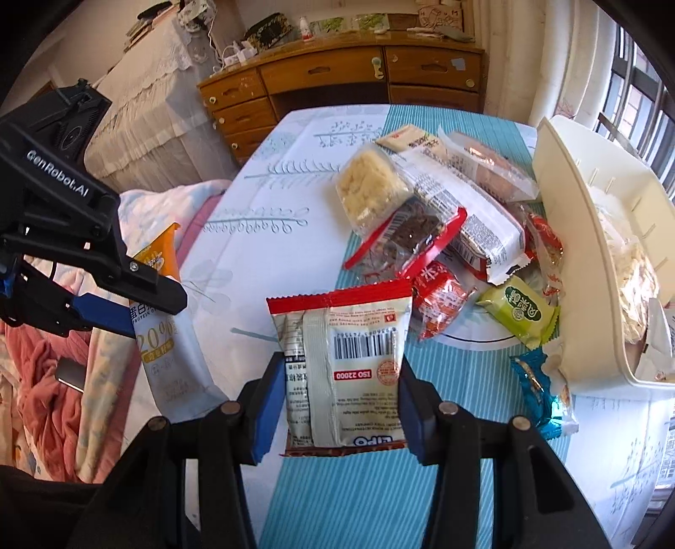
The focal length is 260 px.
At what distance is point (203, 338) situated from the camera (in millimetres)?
226

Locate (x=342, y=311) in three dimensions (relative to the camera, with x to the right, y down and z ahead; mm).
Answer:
(2, 9, 109)

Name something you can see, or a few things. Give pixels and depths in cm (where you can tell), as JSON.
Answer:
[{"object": "red-edged snack packet", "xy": [344, 367], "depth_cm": 10.3}, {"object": "white basket", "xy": [569, 236]}]

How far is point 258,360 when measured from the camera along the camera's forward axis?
0.676 ft

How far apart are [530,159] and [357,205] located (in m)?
0.287

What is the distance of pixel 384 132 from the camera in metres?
0.327

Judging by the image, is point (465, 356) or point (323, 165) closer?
point (465, 356)

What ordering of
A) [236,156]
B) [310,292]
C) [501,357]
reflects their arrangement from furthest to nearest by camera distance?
[236,156] → [310,292] → [501,357]

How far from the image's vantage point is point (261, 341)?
214 mm

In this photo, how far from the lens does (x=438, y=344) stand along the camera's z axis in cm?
18.5

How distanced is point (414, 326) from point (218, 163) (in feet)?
4.745

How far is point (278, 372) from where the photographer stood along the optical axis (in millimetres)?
96

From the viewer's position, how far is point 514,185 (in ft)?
0.539

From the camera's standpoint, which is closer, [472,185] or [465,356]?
[465,356]

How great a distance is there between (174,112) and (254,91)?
0.430 metres

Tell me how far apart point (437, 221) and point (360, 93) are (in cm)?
94.7

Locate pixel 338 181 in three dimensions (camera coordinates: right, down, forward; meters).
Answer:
(0.000, -0.113, 0.250)

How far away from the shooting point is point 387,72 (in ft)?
2.140
